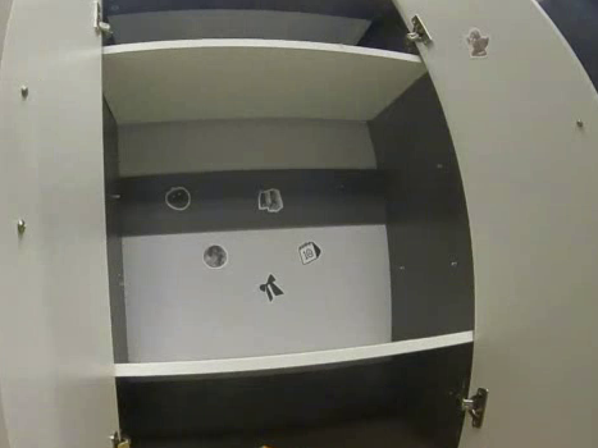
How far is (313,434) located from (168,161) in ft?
1.832

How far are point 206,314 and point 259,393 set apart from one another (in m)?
0.174

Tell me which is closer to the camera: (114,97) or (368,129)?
(114,97)

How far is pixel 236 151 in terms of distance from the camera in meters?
0.695

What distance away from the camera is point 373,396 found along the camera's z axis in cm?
66.7

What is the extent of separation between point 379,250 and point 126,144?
494 millimetres

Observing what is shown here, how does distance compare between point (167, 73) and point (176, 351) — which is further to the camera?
point (176, 351)

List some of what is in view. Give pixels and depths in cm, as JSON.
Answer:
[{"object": "tall grey shoe cabinet", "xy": [258, 199], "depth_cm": 69.4}]

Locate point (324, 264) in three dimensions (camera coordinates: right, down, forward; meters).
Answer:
(0.046, 0.077, 0.714)

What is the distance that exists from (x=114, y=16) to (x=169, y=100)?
196 mm

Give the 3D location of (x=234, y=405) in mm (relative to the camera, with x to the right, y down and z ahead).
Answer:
(-88, 329, 595)

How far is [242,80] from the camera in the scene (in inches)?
22.48

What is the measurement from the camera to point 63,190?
0.263 meters

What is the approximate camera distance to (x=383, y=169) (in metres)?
0.749

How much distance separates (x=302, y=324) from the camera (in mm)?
691

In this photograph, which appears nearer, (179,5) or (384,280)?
(179,5)

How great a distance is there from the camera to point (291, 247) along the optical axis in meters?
0.700

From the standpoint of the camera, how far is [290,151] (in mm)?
723
